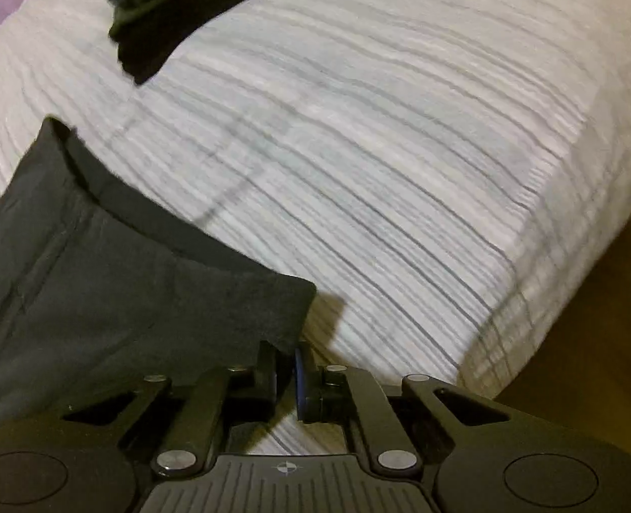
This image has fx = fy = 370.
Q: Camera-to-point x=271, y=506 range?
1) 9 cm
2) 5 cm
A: 2) 5 cm
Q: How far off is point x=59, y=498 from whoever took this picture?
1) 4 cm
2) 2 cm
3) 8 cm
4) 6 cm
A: 1) 4 cm
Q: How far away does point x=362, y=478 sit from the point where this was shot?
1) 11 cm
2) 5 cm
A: 2) 5 cm
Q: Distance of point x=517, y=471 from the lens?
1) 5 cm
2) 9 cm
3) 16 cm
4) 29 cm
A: 1) 5 cm
